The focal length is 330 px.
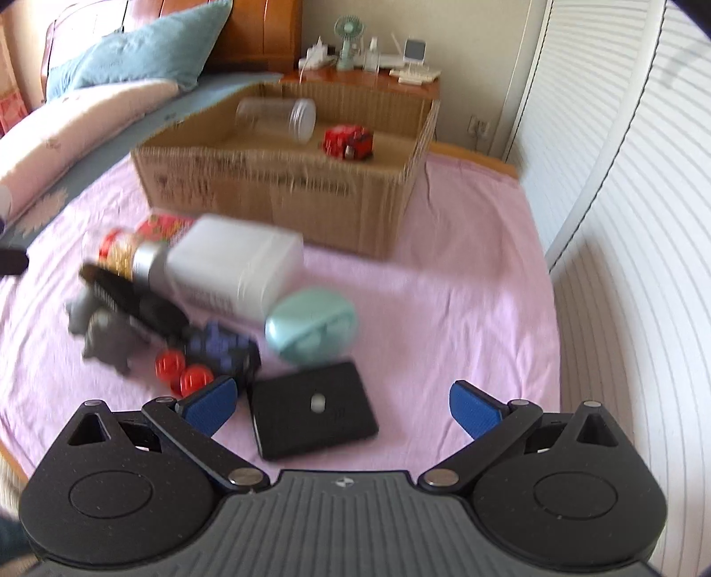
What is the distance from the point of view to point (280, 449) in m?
0.159

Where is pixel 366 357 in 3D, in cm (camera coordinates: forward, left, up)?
(20.9, -1.4, -3.4)

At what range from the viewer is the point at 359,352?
211 millimetres

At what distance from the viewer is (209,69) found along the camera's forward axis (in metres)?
0.941

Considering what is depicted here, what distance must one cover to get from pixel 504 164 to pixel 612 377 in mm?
336

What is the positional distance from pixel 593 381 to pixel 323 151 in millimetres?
470

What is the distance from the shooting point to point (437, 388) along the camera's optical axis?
197 mm

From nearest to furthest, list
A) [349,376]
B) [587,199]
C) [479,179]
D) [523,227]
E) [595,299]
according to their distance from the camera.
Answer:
1. [349,376]
2. [523,227]
3. [479,179]
4. [595,299]
5. [587,199]

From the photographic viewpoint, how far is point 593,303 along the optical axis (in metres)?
0.412

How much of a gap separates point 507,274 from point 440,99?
1146 millimetres

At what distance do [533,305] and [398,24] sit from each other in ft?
3.939

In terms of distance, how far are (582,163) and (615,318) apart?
0.393 metres

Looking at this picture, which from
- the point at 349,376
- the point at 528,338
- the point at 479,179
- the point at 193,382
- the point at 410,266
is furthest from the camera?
the point at 479,179

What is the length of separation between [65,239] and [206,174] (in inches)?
8.39

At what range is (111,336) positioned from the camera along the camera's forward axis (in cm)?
16.1

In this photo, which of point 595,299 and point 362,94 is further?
point 595,299

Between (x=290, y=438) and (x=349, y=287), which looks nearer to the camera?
(x=290, y=438)

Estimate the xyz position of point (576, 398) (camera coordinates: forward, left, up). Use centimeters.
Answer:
(39.9, -35.4, -14.4)

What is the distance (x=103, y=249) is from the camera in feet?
0.663

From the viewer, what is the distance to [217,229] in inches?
8.61

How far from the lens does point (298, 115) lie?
319mm

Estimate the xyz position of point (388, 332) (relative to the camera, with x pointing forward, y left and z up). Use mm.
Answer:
(222, -30, -19)

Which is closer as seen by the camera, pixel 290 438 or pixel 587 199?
pixel 290 438
